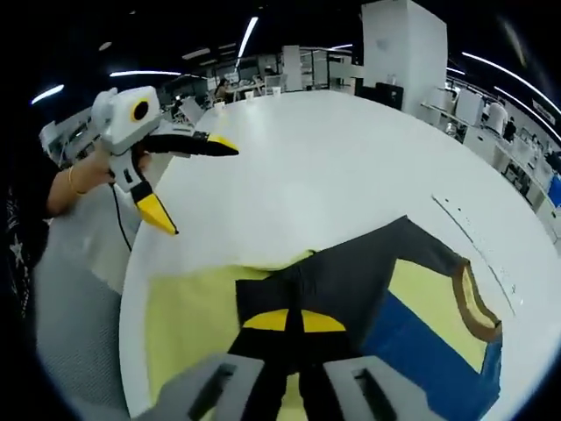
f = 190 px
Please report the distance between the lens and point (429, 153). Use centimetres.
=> 40.5
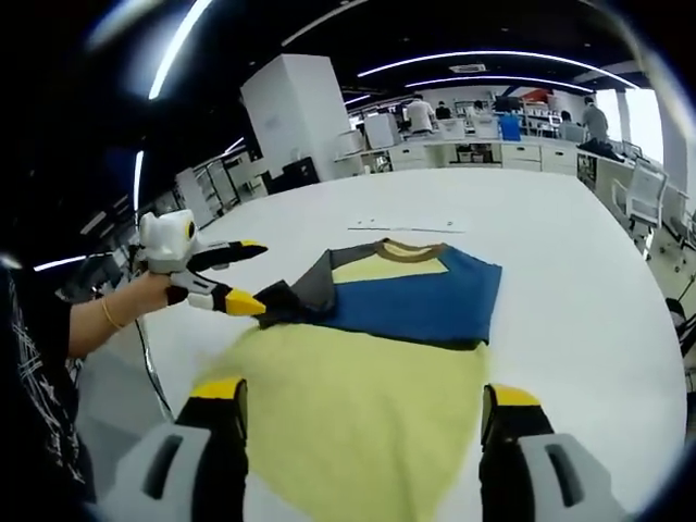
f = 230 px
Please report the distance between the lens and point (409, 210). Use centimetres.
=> 58.0
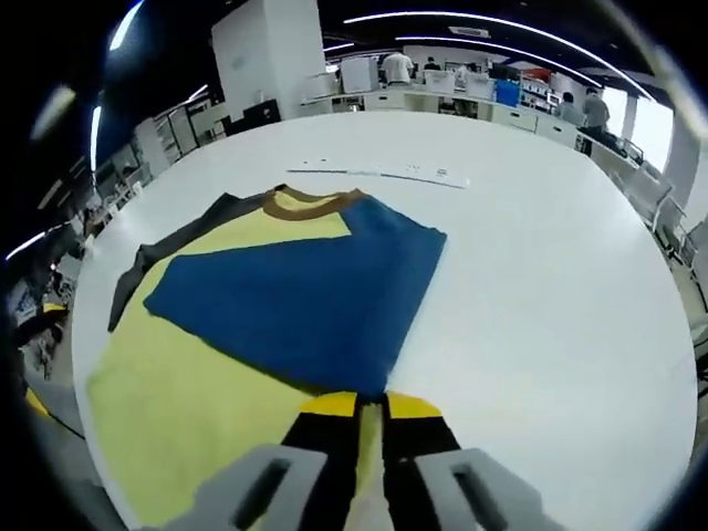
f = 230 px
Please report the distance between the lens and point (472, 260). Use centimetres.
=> 18.2
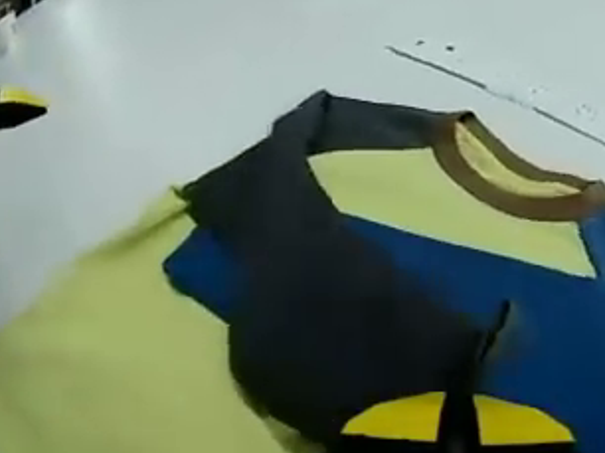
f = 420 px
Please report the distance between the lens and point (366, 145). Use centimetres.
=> 29.8
